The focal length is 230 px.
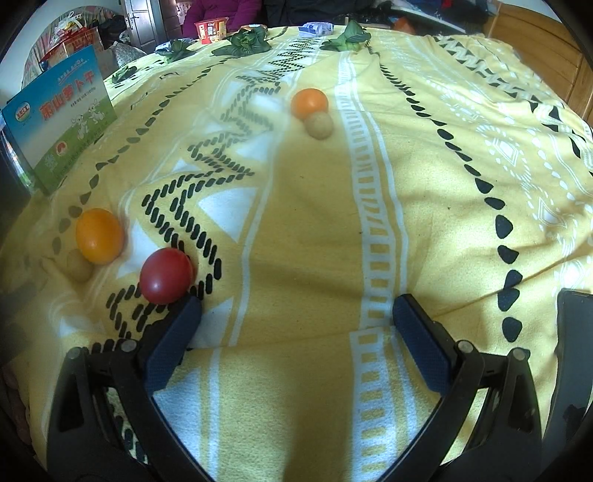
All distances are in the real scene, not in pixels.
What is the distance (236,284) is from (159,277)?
0.036 meters

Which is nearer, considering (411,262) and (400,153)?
(411,262)

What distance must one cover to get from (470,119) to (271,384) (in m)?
0.321

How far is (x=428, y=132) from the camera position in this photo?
0.511 ft

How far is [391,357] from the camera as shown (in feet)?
0.246

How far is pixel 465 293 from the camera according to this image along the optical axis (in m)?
0.082

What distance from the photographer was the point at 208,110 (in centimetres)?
21.2

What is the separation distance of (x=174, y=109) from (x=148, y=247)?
192 mm

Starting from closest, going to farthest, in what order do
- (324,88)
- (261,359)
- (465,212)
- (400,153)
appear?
(261,359) < (465,212) < (400,153) < (324,88)

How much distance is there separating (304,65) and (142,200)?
326mm

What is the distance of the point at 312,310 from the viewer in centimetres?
8.9

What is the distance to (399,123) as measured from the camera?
16.3cm

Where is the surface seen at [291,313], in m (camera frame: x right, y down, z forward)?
(0.000, 0.031, 0.089)

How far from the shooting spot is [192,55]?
0.448 metres

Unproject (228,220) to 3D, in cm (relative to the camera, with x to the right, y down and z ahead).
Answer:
(-3.3, -0.8, 11.5)

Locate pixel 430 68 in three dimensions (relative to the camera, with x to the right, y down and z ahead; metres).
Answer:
(0.319, -0.386, 0.345)

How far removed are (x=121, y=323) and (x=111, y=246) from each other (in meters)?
0.048

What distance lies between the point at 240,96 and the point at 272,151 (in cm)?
10.4

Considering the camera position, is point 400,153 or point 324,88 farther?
point 324,88

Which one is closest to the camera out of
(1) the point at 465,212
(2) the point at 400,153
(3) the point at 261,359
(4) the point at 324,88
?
(3) the point at 261,359

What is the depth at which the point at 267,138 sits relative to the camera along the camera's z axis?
6.59 inches

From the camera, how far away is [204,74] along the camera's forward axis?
273 millimetres
